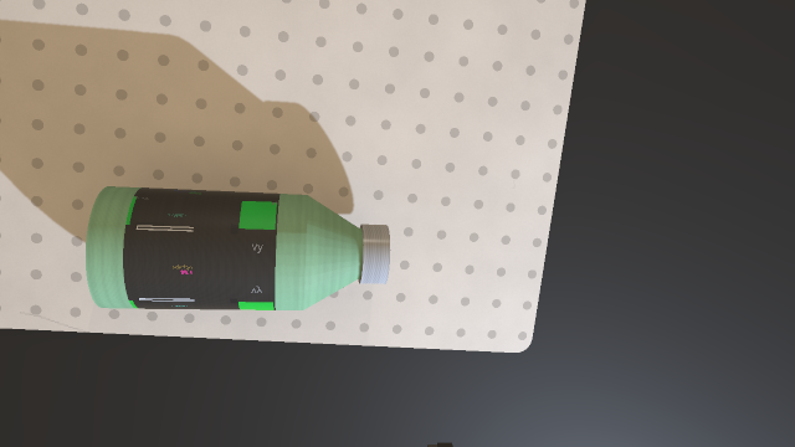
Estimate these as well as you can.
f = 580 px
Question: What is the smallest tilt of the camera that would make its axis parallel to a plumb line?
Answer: 14°

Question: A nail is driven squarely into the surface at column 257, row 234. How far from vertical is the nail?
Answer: 29°

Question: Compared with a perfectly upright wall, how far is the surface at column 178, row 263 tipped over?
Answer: 90°

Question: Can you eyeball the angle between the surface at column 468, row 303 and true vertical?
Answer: 90°

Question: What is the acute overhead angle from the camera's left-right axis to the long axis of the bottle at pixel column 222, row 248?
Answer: 4°

